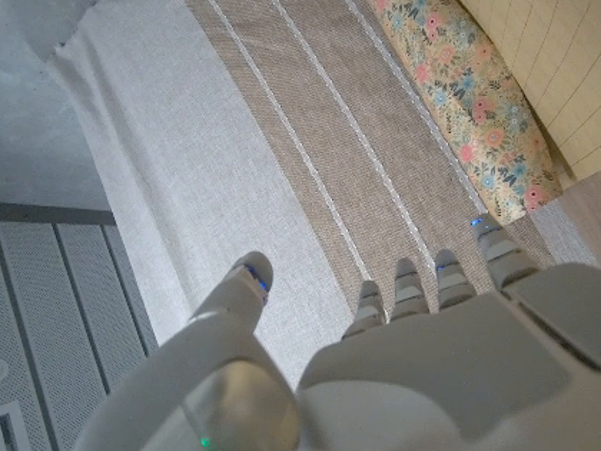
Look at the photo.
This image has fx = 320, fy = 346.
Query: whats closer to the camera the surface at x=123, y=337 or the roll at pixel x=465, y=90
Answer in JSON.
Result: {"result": "roll at pixel x=465, y=90"}
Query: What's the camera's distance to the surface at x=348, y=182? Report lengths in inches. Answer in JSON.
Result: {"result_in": 22.8}
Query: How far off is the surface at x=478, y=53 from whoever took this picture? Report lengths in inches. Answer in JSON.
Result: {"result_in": 14.5}
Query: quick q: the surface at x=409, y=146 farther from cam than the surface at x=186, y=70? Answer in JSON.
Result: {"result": false}
